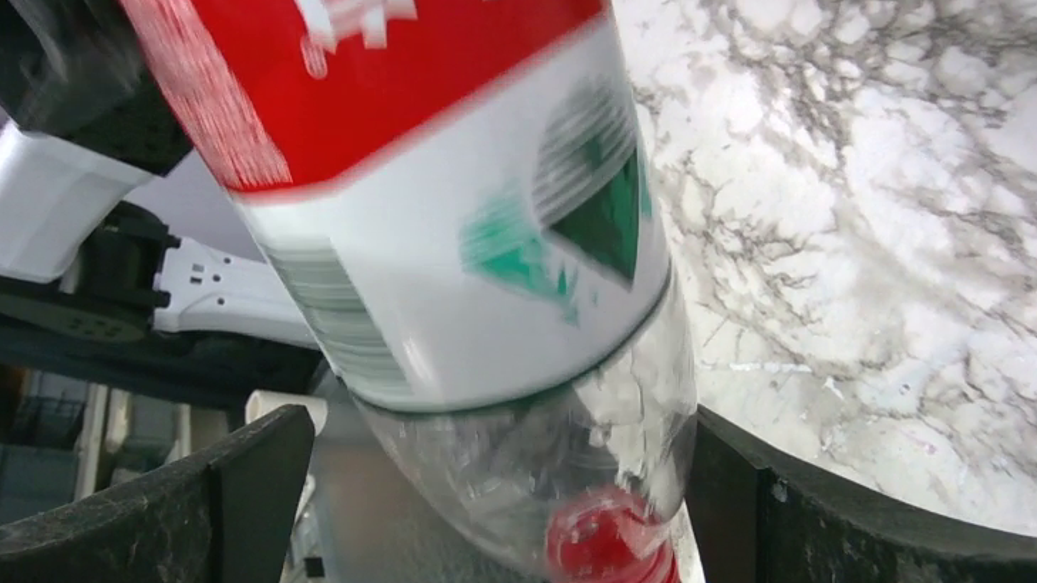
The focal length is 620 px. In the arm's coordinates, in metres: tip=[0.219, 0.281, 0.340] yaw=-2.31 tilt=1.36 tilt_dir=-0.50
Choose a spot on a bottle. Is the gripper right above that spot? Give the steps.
Bottle: pixel (408, 121)
Spot straight below the gripper: (920, 506)
Gap right in the picture ≈ 0.060 m (measured parallel to the ground, though from here the point appears left of the landing spot)
Gap up in the picture ≈ 0.014 m
Picture right, in the arm's axes = (cos(yaw), sin(yaw)) = (cos(-2.31), sin(-2.31)) = (-0.674, -0.739)
Picture up, in the arm's axes = (-sin(yaw), cos(yaw)) = (0.739, -0.674)
Move = gap right × picture right + gap up × picture up = 0.060 × (-0.674, -0.739) + 0.014 × (0.739, -0.674) = (-0.030, -0.054) m
Target = tip + move = (0.219, 0.281) + (-0.030, -0.054) = (0.189, 0.227) m
Length of the move = √((-0.030)² + (-0.054)²) = 0.062 m
Lined up (within 0.02 m)? 0.062 ≥ 0.02, so no
